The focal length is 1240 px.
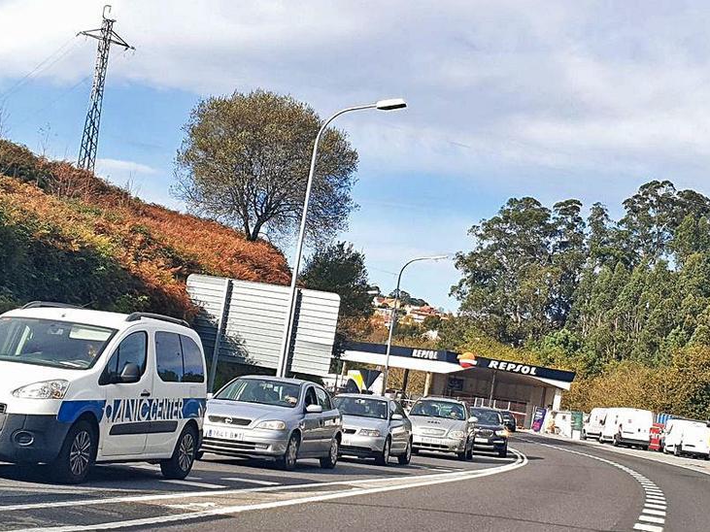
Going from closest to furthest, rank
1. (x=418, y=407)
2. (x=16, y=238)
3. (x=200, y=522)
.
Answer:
(x=200, y=522) → (x=16, y=238) → (x=418, y=407)

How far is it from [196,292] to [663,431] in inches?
1585

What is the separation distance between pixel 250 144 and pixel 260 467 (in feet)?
119

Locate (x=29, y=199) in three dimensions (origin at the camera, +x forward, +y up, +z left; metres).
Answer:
(32.66, 1.74, 8.51)

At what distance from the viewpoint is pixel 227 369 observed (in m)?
36.4

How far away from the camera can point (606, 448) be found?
64.9m

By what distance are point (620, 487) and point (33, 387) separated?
49.6 feet

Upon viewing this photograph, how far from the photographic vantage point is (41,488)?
37.6 feet

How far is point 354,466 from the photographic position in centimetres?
2331

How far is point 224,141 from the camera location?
54380 millimetres

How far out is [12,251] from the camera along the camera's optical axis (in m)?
27.4

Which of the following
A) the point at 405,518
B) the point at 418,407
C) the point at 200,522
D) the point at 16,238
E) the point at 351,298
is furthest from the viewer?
the point at 351,298

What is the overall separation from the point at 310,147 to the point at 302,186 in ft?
5.99

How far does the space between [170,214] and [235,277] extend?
7585 millimetres

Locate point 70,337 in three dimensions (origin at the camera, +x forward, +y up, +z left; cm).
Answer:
(1274, -73, 291)

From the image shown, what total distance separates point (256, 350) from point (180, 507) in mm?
19639

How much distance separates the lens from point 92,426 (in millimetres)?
12351

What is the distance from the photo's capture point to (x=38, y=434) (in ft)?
37.8

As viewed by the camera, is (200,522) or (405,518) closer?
(200,522)

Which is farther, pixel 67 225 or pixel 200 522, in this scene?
pixel 67 225

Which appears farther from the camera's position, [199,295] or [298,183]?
[298,183]

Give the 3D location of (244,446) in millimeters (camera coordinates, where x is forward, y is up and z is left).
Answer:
(18473, -2672, 1642)

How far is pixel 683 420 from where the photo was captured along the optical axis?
60915mm
